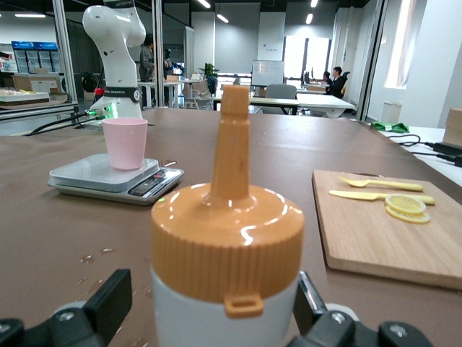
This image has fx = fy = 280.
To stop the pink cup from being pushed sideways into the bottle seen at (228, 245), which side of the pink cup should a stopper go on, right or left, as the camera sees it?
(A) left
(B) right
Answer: B
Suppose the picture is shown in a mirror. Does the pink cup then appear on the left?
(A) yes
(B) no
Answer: B
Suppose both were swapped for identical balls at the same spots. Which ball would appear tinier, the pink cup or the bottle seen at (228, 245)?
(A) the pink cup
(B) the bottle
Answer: A
